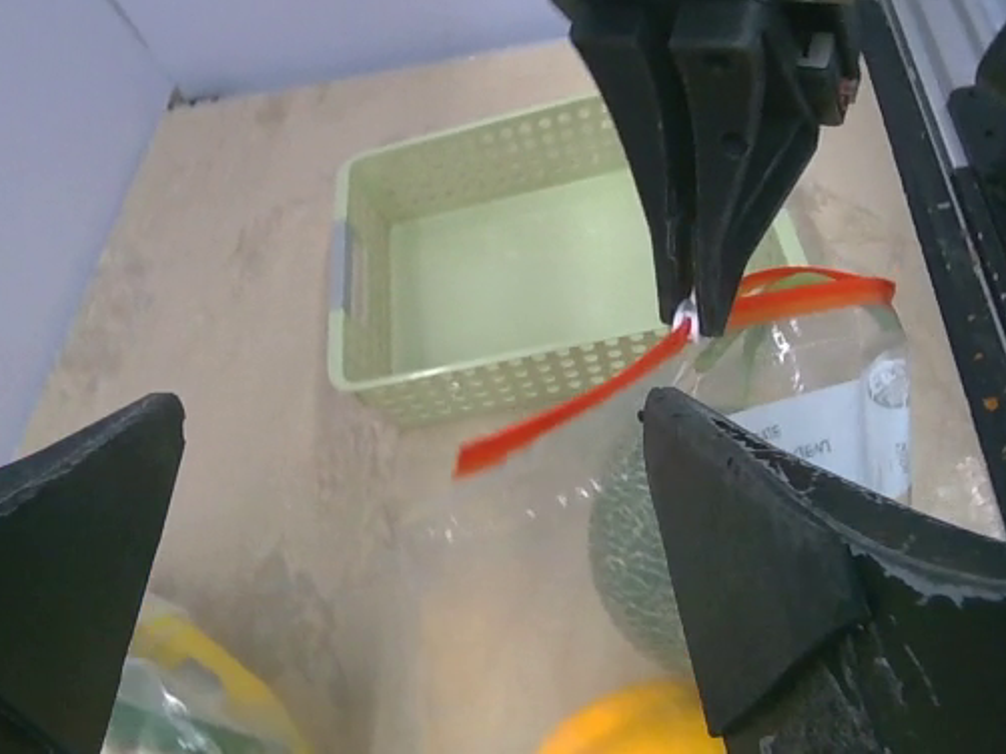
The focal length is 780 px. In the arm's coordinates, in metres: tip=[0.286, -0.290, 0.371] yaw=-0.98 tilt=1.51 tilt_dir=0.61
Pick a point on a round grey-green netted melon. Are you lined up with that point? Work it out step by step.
Round grey-green netted melon: pixel (628, 552)
Going straight down, the gripper lands at: (635, 724)
Offset right in the image ~ 0.020 m
Offset up in the image ~ 0.039 m
Image right, in the arm's axes = (cos(yaw), sin(yaw)) = (cos(-0.98), sin(-0.98)) = (0.557, -0.830)
Image up, in the arm's axes = (-sin(yaw), cos(yaw)) = (0.830, 0.557)
Move = offset right * image right + offset up * image up = 0.020 * (0.557, -0.830) + 0.039 * (0.830, 0.557) = (0.044, 0.005) m
Goal = tip + move = (0.286, -0.290) + (0.044, 0.005) = (0.330, -0.285) m
Length of the move = sqrt(0.044**2 + 0.005**2) = 0.044 m
Lined up (within 0.02 m)? 0.044 >= 0.02, so no
